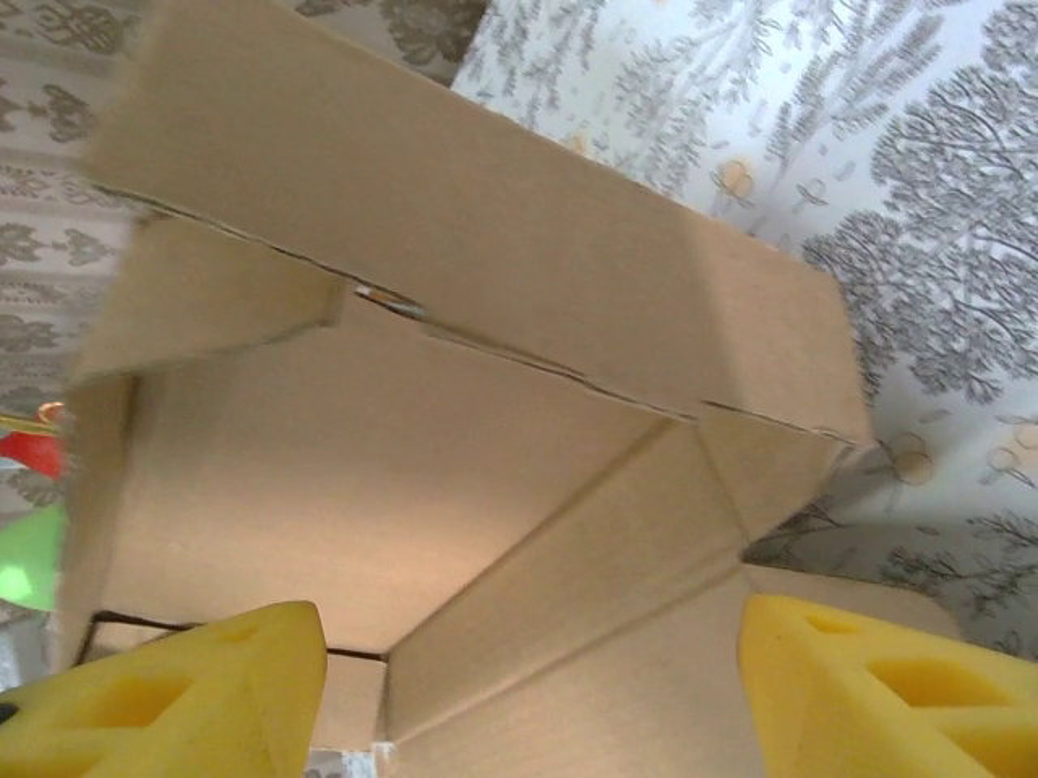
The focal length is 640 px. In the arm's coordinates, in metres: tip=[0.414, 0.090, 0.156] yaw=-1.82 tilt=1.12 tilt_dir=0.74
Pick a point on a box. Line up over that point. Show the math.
Box: at (427, 380)
Where the gripper would land: (997, 537)
Gap right in the picture ≈ -0.090 m
Gap up in the picture ≈ 0.045 m
Picture right, in the arm's axes = (cos(yaw), sin(yaw)) = (cos(-1.82), sin(-1.82)) = (-0.247, -0.969)
Picture up, in the arm's axes = (-sin(yaw), cos(yaw)) = (0.969, -0.247)
Move = gap right · picture right + gap up · picture up = -0.090 · (-0.247, -0.969) + 0.045 · (0.969, -0.247) = (0.066, 0.076) m
New position = tip + move = (0.414, 0.090) + (0.066, 0.076) = (0.480, 0.166) m
Distance to move = √(0.066² + 0.076²) = 0.101 m
Already lined up (within 0.02 m)? 0.101 ≥ 0.02, so no
